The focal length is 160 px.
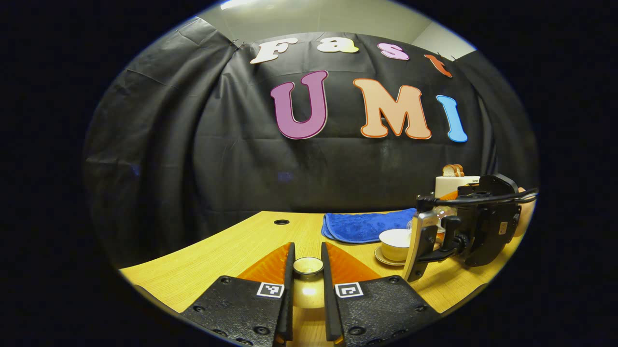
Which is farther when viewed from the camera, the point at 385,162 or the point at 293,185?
the point at 293,185

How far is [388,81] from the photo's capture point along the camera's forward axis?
20.14 inches

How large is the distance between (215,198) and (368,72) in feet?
3.063

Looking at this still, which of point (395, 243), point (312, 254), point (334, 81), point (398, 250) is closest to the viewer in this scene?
point (398, 250)

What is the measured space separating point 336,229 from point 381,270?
183 millimetres

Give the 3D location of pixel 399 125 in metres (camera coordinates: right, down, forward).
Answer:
(0.365, -0.234, 0.515)

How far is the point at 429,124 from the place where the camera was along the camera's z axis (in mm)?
486

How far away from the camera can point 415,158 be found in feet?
1.708

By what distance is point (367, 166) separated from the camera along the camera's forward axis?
56.7cm

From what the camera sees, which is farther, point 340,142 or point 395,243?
point 340,142

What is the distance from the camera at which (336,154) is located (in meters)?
0.584

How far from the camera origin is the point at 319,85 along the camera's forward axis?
0.466 metres

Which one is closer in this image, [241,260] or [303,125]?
[241,260]

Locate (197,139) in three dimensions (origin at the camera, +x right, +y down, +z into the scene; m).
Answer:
(-0.436, -0.165, 0.476)

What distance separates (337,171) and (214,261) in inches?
20.61

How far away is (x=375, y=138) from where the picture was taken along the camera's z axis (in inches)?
21.39

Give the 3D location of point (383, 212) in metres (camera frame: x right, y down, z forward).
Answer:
(0.305, 0.167, 0.559)

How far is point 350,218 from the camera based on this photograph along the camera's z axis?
431mm

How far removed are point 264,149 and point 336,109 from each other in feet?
1.168

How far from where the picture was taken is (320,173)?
1.995 ft

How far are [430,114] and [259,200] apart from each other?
89.7 cm

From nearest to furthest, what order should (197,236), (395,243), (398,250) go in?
1. (398,250)
2. (395,243)
3. (197,236)

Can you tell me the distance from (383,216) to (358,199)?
0.613 feet
